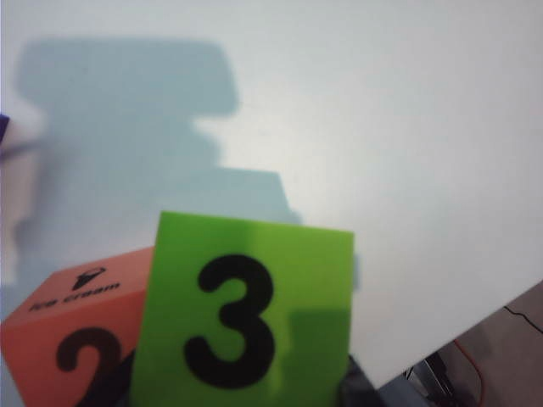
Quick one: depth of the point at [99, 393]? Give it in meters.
I'd say 0.08 meters.
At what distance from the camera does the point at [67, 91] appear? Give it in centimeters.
The depth is 15 centimeters.
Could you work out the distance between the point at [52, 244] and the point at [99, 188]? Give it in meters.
Approximately 0.03 meters.
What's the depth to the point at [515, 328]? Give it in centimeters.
The point at [515, 328] sits about 103 centimeters away.
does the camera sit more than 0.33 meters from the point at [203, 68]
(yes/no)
no
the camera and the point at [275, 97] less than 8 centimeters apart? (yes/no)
no
